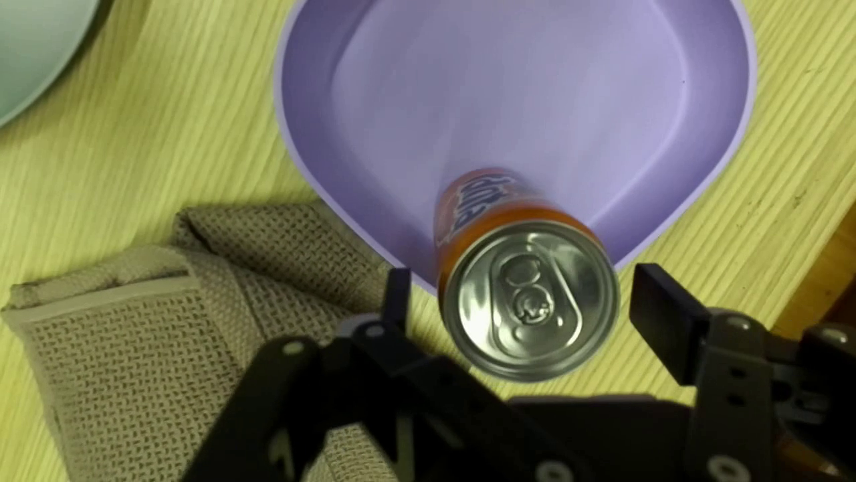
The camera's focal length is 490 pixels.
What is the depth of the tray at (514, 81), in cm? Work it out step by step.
Actual size ~ 20.1 cm
Opposite edges: (287, 146), (737, 146)
Apparent size = 737 - 287 = 450 px
Distance = focal length * actual size / apparent size = 490 * 20.1 / 450 = 21.9 cm
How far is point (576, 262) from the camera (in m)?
0.155
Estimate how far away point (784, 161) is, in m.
0.252
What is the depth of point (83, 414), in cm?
24.6
